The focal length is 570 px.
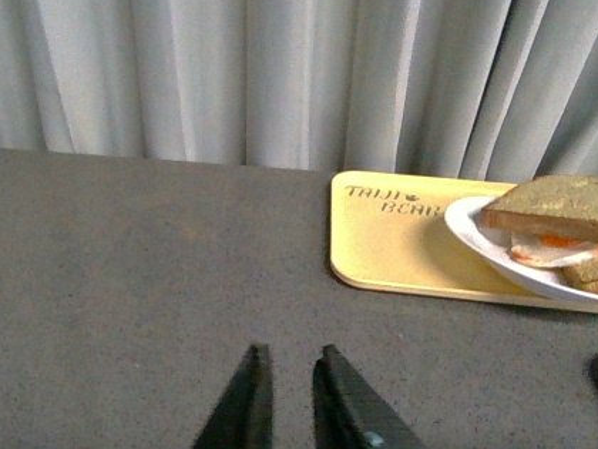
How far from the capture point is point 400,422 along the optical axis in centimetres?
7.9

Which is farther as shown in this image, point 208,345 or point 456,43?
point 456,43

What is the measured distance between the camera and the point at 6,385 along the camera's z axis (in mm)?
391

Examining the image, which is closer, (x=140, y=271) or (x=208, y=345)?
(x=208, y=345)

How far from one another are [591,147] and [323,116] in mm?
321

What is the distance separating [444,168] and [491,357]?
31.3 cm

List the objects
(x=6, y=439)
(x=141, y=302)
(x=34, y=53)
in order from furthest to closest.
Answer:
(x=34, y=53)
(x=141, y=302)
(x=6, y=439)

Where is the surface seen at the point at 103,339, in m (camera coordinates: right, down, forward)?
(-0.158, 0.093, 0.442)

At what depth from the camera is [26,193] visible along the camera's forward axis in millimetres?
652

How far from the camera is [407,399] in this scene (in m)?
0.41

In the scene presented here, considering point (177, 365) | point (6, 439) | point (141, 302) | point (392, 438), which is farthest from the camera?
point (141, 302)

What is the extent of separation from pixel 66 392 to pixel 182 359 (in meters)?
0.09

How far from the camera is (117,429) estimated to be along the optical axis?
0.37 metres

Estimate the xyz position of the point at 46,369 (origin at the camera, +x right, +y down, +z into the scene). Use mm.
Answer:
(-191, 110, 408)

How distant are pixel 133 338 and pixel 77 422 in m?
0.09

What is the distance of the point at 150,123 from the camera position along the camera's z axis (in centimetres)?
71.5

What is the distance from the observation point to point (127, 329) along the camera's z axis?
0.45m

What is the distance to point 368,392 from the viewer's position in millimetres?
85

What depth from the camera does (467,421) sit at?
402mm

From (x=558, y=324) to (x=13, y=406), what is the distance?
1.448 feet

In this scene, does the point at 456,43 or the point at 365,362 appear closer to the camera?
the point at 365,362

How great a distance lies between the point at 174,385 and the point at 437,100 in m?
0.47

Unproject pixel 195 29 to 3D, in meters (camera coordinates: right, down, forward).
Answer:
(-0.121, -0.226, 0.658)
